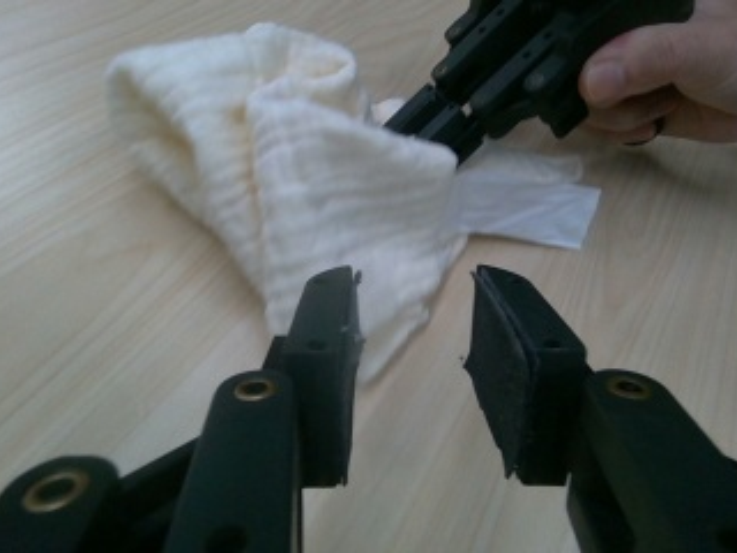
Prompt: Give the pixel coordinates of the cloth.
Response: column 339, row 183

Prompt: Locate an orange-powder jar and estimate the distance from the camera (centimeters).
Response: I don't see the orange-powder jar anywhere in the frame.

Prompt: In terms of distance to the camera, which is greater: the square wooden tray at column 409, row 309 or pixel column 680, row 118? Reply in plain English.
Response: I don't see the square wooden tray anywhere in the frame.

